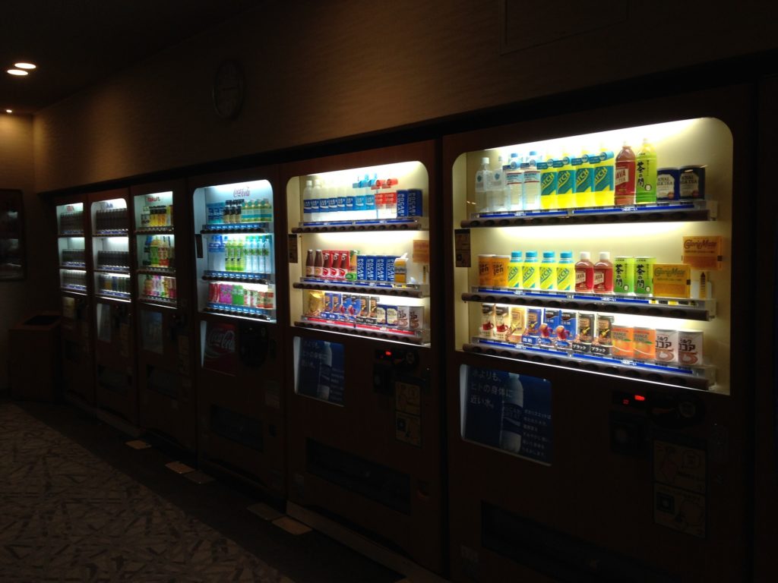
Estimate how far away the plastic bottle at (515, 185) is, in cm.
266.6
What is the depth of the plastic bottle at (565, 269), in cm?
254.3
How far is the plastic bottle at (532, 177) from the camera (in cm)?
262.9
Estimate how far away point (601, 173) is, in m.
2.42
